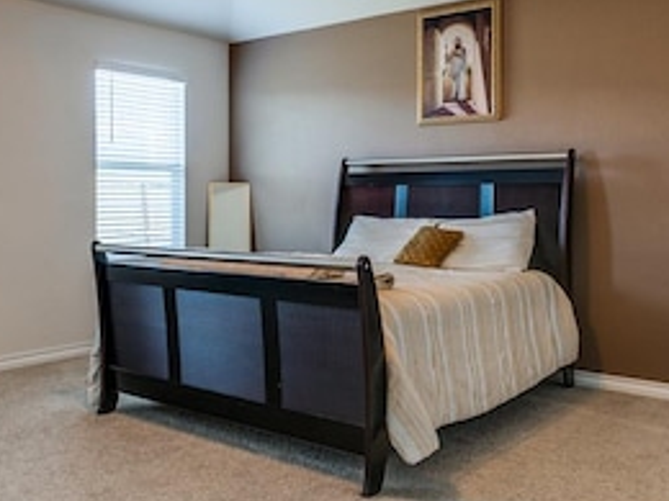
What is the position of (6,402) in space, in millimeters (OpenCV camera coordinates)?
(-1796, 829, 4098)

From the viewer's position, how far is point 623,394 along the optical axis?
4.80 meters

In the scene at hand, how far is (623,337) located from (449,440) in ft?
5.09

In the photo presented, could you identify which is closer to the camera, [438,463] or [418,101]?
[438,463]

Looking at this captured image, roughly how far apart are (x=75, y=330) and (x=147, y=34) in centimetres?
228

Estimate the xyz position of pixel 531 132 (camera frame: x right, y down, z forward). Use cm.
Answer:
(119, -75, 505)

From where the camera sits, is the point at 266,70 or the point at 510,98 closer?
the point at 510,98

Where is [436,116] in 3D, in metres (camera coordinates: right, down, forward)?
(0.66, -0.92, 5.36)

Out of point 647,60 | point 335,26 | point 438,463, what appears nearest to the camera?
point 438,463

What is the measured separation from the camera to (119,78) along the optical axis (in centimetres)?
551

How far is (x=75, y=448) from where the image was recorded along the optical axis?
3.44 meters

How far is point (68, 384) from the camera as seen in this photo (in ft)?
14.8

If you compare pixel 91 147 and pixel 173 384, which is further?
pixel 91 147

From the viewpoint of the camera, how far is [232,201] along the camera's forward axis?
6.23 m

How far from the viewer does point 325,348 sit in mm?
3208

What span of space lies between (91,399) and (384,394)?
171 centimetres

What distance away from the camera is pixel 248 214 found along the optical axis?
6.25 meters

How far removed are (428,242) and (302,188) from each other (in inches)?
65.1

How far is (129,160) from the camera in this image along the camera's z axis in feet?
18.5

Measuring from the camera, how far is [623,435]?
13.2ft

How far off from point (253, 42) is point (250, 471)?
157 inches

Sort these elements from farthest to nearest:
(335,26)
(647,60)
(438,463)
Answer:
(335,26)
(647,60)
(438,463)

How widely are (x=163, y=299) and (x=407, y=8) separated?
289cm
